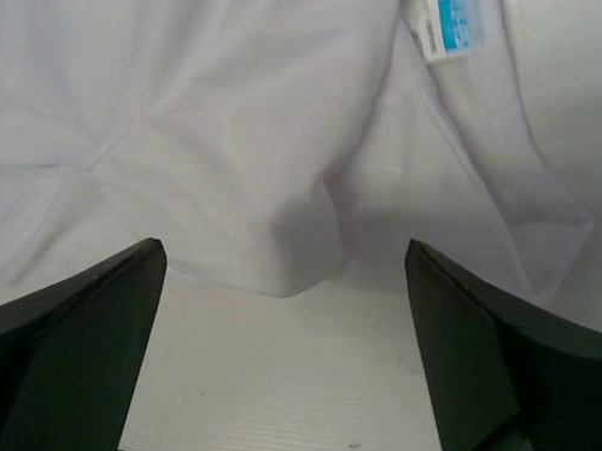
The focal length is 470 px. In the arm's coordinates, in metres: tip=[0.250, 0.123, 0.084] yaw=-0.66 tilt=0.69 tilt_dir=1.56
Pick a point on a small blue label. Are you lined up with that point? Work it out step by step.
Small blue label: at (453, 3)
Going straight down, the gripper lands at: (367, 183)
Error right in the image ≈ 0.030 m
Error up in the image ≈ 0.076 m
Image right, in the arm's axes = (cos(yaw), sin(yaw)) = (cos(-0.66), sin(-0.66)) = (0.790, -0.613)
Image up, in the arm's axes = (-sin(yaw), cos(yaw)) = (0.613, 0.790)
Move = error right * image right + error up * image up = 0.030 * (0.790, -0.613) + 0.076 * (0.613, 0.790) = (0.070, 0.042) m
Target = tip + move = (0.250, 0.123) + (0.070, 0.042) = (0.320, 0.165) m
Distance to move = sqrt(0.070^2 + 0.042^2) = 0.082 m
Lined up (within 0.02 m)? 0.082 >= 0.02, so no
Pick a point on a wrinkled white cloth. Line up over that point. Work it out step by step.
Wrinkled white cloth: at (196, 77)
Going straight down, the gripper lands at: (367, 183)
Error right in the image ≈ -0.091 m
Error up in the image ≈ 0.042 m
Image right, in the arm's axes = (cos(yaw), sin(yaw)) = (cos(-0.66), sin(-0.66)) = (0.790, -0.613)
Image up, in the arm's axes = (-sin(yaw), cos(yaw)) = (0.613, 0.790)
Move = error right * image right + error up * image up = -0.091 * (0.790, -0.613) + 0.042 * (0.613, 0.790) = (-0.046, 0.089) m
Target = tip + move = (0.250, 0.123) + (-0.046, 0.089) = (0.204, 0.212) m
Distance to move = sqrt((-0.046)^2 + 0.089^2) = 0.100 m
Lined up to begin with (within 0.02 m)? 0.100 >= 0.02, so no
